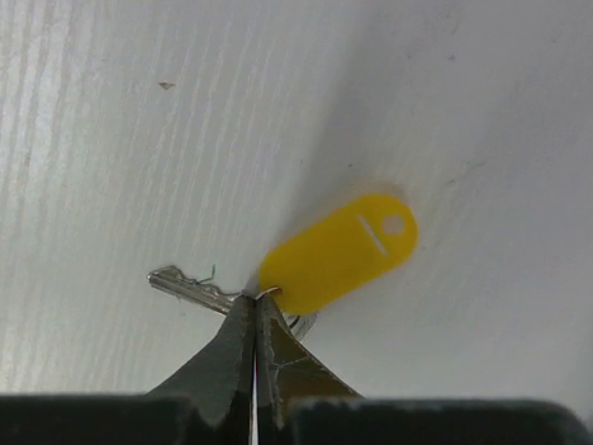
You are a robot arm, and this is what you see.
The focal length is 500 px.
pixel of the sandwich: Not in frame
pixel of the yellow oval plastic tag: column 341, row 250
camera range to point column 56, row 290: 144 millimeters
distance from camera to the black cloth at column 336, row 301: Black cloth not found
